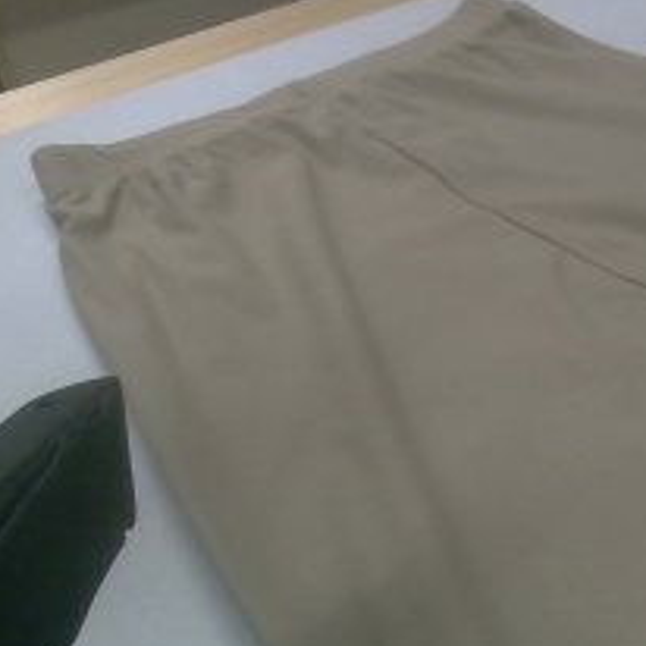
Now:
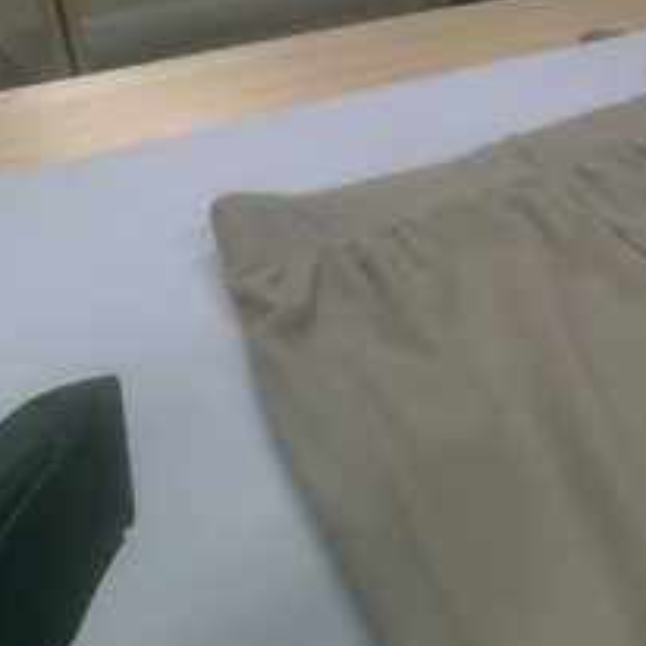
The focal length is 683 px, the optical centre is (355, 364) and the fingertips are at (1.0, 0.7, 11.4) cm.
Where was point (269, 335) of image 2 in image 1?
[72, 239]
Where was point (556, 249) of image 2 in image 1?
[317, 152]
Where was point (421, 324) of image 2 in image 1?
[196, 216]
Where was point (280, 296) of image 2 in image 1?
[82, 210]
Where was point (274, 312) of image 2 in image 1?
[72, 218]
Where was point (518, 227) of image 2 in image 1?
[285, 143]
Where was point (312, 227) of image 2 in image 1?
[114, 163]
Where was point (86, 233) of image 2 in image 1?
out of view
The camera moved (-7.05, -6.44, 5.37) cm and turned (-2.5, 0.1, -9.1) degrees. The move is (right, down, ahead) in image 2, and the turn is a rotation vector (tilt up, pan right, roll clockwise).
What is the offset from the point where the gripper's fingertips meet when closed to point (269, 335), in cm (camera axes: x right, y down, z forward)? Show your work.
Same point in image 1: (72, 239)
Lens distortion: small
Corrected for the turn = (72, 239) rotated by (2.5, -0.1, 9.1) degrees = (94, 164)
Parallax in x = 94 − 269 = -175 px
Pixels from centre = 94 − 355 = -261 px
Depth = (focal length × move right − pixels from centre × move ahead) ÷ parallax = (683 × (-7.05) − (-261) × 5.37) ÷ (-175) = (-4815.15 − (-1401.57)) ÷ (-175) = -3413.58 ÷ (-175) = 19.5 cm
Right of the camera = (x − centre x) × depth ÷ focal length = (269 − 355) × 19.5 ÷ 683 = -2.5 cm
Down from the camera = (y − centre y) × depth ÷ focal length = (335 − 364) × 19.5 ÷ 683 = -0.8 cm
Offset = (right, down, depth) − fingertips = (-2.5, -0.8, 19.5) − (1.0, 0.7, 11.4) = (-3.5, -1.5, 8.1) cm
If I closed now, would that point be between the fingertips? no
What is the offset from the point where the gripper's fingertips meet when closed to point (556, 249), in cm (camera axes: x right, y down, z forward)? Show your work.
Same point in image 1: (317, 152)
Lens distortion: small
Corrected for the turn = (317, 152) rotated by (2.5, -0.1, 9.1) degrees = (352, 115)
Parallax in x = 352 − 556 = -204 px
Pixels from centre = 352 − 355 = -3 px
Depth = (focal length × move right − pixels from centre × move ahead) ÷ parallax = (683 × (-7.05) − (-3) × 5.37) ÷ (-204) = (-4815.15 − (-16.11)) ÷ (-204) = -4799.04 ÷ (-204) = 23.5 cm
Right of the camera = (x − centre x) × depth ÷ focal length = (556 − 355) × 23.5 ÷ 683 = 6.9 cm
Down from the camera = (y − centre y) × depth ÷ focal length = (249 − 364) × 23.5 ÷ 683 = -4.0 cm
Offset = (right, down, depth) − fingertips = (6.9, -4.0, 23.5) − (1.0, 0.7, 11.4) = (5.9, -4.7, 12.1) cm
If I closed now, would that point be between the fingertips? no
